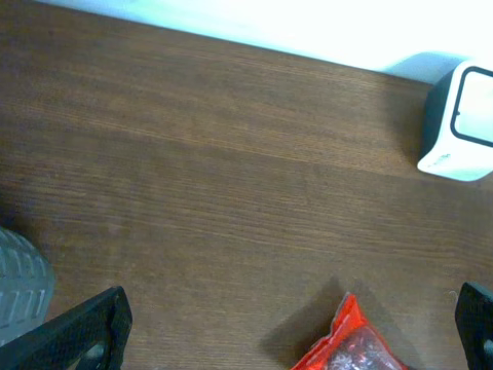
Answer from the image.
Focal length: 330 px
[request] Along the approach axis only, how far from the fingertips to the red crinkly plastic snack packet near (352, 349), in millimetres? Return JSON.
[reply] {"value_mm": 153}
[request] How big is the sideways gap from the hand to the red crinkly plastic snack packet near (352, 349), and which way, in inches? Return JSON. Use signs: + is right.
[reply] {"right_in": 2.2}
